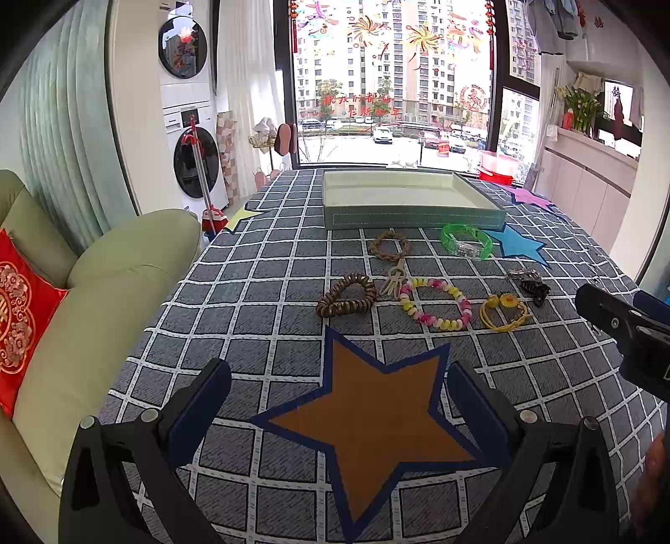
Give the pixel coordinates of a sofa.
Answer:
(96, 293)

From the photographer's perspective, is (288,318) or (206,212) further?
(206,212)

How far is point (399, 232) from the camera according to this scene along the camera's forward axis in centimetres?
34.1

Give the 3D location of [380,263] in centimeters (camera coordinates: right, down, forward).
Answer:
(4.7, -2.6, 28.6)

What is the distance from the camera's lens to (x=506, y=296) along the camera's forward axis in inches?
8.59

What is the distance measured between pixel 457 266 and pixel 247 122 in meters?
2.019

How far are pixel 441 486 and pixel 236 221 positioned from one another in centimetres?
42.4

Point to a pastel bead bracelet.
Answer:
(435, 304)

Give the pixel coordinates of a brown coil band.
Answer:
(347,295)

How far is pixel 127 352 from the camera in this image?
308 millimetres

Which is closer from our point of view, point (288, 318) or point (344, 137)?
point (288, 318)

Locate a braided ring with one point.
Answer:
(390,245)

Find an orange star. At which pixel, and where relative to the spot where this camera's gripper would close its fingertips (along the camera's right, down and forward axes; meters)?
[369,423], offset (0.021, 0.054, 0.020)

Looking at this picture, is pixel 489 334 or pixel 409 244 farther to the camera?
pixel 409 244

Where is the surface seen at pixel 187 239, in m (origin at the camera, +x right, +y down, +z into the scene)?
(-0.368, -0.115, 0.551)

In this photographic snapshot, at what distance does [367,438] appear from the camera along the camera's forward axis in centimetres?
14.2

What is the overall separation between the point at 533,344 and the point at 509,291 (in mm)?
75

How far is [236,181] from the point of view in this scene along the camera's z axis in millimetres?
1854

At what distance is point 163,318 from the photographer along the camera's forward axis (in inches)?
8.69

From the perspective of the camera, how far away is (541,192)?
161.8 cm

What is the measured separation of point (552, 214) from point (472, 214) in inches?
13.36

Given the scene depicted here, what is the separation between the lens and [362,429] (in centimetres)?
14.7
